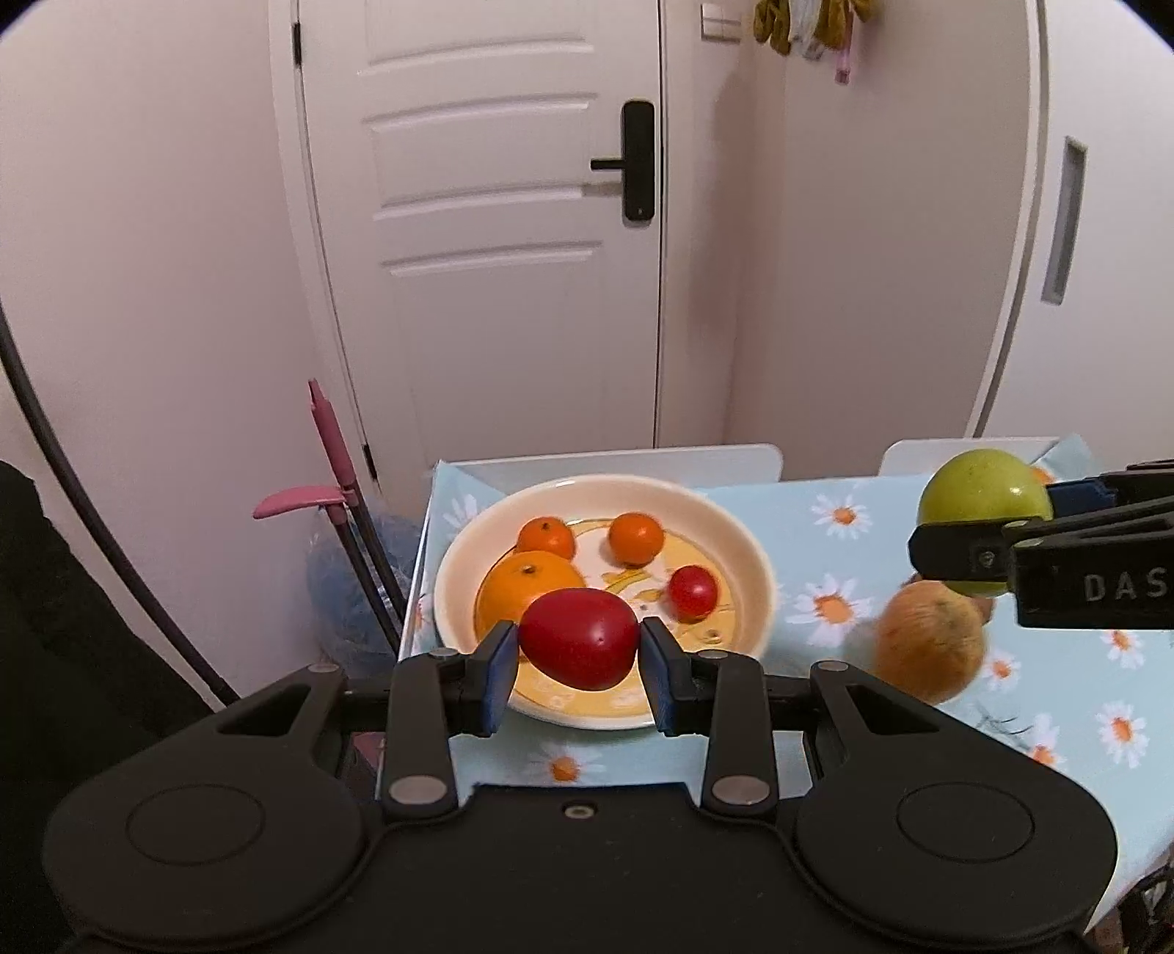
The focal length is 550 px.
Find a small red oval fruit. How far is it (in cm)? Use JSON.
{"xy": [580, 637], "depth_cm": 14.2}
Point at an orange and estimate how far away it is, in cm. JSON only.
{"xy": [519, 577], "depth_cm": 28.8}
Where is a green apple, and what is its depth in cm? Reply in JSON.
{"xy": [984, 481], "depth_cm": 14.6}
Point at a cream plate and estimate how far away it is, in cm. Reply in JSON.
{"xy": [703, 534], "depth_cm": 36.8}
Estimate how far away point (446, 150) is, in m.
0.941
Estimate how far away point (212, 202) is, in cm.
66.7
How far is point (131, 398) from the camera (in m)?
0.535
